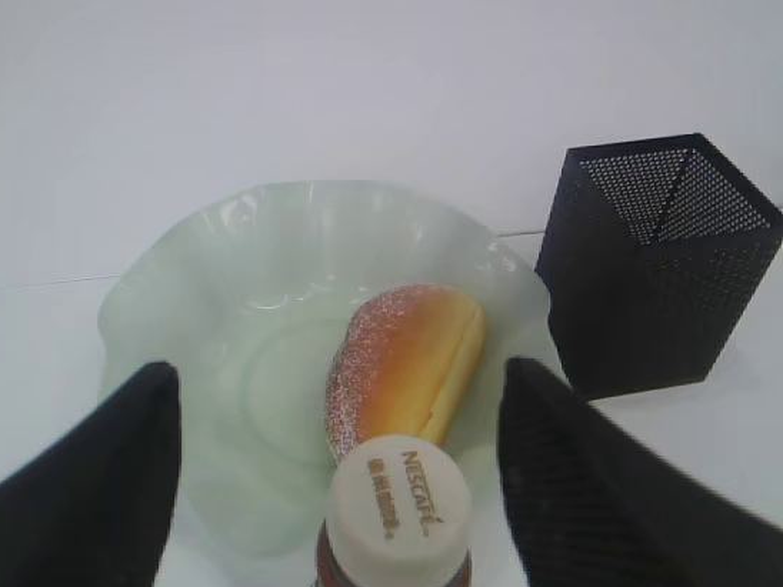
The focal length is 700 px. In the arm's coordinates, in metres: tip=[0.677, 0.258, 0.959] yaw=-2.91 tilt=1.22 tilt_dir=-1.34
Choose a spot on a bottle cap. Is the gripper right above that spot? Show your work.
Bottle cap: at (402, 497)
Going straight down, the gripper lands at: (331, 535)
Error right in the image ≈ 0.015 m
Error up in the image ≈ 0.007 m
Image right, in the arm's axes = (cos(yaw), sin(yaw)) = (cos(-2.91), sin(-2.91)) = (-0.973, -0.230)
Image up, in the arm's axes = (-sin(yaw), cos(yaw)) = (0.230, -0.973)
Move = error right · image right + error up · image up = 0.015 · (-0.973, -0.230) + 0.007 · (0.230, -0.973) = (-0.013, -0.010) m
Goal = tip + move = (0.677, 0.258) + (-0.013, -0.010) = (0.664, 0.248) m
Distance to move = √((-0.013)² + (-0.010)²) = 0.016 m
Lined up (within 0.02 m)? 0.016 < 0.02, so yes
